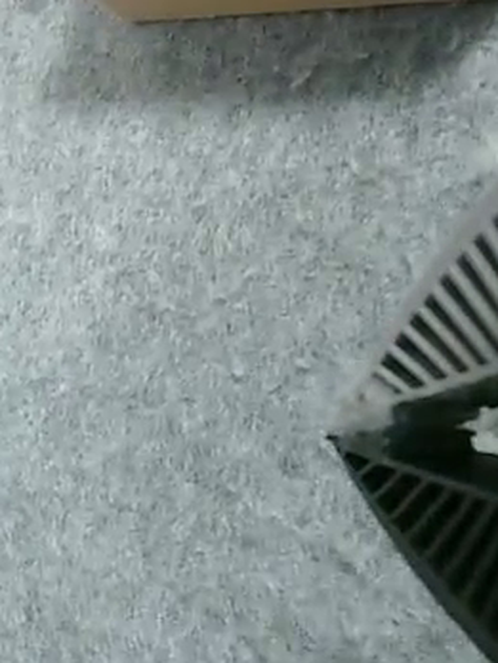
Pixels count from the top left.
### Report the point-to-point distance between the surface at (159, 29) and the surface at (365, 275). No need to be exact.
133 mm

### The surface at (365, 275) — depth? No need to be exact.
254 mm

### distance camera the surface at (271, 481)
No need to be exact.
253 mm

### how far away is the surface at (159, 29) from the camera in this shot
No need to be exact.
320 mm

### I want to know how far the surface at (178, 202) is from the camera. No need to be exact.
296 mm

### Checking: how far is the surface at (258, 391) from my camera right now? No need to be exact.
263 mm

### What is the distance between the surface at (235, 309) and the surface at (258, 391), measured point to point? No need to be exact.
29 mm

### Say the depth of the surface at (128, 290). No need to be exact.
298 mm

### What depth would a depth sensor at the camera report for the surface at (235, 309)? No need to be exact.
274 mm

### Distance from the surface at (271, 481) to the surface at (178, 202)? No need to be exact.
103 mm

